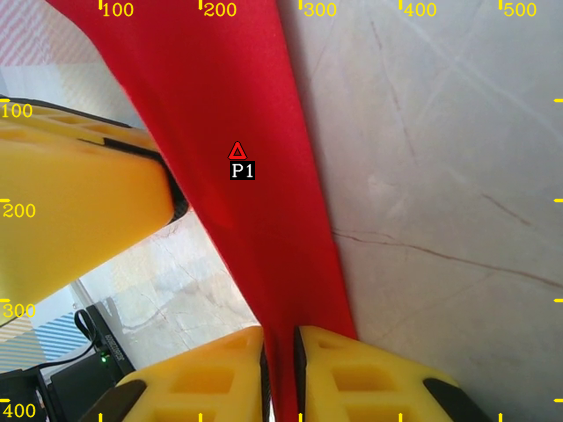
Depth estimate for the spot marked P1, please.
0.075 m
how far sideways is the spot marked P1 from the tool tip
left: 0.010 m
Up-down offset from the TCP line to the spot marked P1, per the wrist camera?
up: 0.051 m
